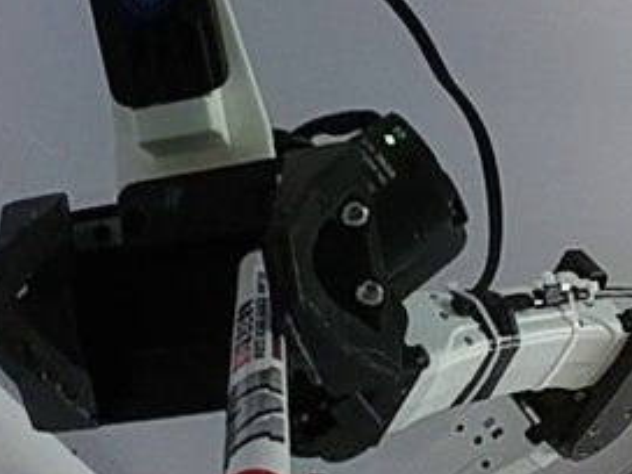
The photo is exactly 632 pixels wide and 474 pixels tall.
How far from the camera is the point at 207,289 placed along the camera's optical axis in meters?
0.23

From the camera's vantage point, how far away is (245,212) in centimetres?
22.5

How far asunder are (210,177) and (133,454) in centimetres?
58.2

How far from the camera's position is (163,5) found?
22.4 cm

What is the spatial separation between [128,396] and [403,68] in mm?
494

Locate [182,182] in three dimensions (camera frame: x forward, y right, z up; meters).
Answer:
(0.231, -0.039, 0.016)

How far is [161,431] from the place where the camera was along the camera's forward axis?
0.74 meters

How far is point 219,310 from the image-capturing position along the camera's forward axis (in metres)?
0.23

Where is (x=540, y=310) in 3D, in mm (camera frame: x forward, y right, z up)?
(433, 125, -43)

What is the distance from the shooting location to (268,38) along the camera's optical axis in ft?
2.16

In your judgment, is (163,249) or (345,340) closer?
(345,340)

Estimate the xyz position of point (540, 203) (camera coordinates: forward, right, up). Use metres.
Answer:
(0.696, 0.202, 0.027)

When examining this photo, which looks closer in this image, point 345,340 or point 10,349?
point 10,349

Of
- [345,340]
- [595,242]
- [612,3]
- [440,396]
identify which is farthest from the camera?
[595,242]

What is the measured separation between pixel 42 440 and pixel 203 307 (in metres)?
0.54

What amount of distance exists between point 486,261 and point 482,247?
0.01 metres

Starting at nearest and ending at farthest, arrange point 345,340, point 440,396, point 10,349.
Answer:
point 10,349, point 345,340, point 440,396

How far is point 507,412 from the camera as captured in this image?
537mm

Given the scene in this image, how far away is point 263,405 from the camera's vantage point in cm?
12.4

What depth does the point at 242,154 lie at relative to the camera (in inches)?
9.42

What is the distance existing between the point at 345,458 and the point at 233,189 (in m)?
0.18

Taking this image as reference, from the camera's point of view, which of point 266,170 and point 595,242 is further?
point 595,242
